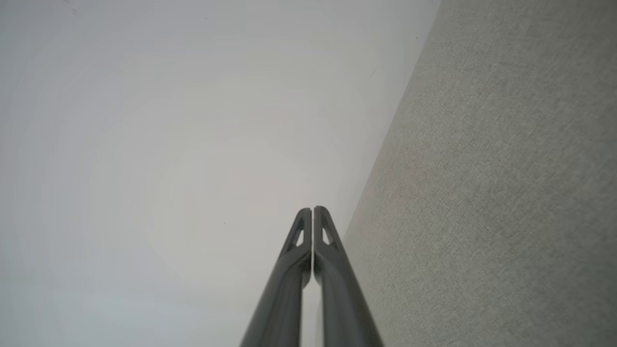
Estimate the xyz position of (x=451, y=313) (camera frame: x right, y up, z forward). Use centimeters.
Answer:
(11.1, -9.5, 18.2)

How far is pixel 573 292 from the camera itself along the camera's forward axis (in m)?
0.11

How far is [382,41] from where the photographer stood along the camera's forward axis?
520 mm

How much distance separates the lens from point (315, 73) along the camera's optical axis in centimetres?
52.4

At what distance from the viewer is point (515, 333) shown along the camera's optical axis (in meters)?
0.14

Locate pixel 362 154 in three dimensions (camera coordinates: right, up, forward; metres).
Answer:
(0.137, 0.094, 0.608)

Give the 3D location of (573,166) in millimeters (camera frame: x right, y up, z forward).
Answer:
(136, 13, 117)

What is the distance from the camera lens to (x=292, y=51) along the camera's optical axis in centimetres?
51.0

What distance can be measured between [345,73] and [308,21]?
13.0 centimetres

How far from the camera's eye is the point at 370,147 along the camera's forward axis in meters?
0.60

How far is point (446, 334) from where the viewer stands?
0.605 feet

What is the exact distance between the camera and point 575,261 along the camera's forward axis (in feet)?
0.37

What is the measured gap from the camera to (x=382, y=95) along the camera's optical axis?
22.05 inches
